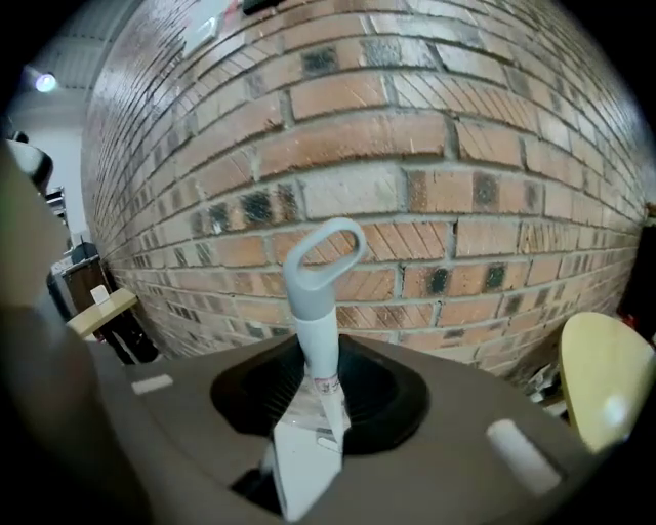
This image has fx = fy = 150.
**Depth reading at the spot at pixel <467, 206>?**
14.5 cm.

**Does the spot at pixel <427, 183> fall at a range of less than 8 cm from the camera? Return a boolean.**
False

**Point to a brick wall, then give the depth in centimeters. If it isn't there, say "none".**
<429, 133>, 12.5 cm

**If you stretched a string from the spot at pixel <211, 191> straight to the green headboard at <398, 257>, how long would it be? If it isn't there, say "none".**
none

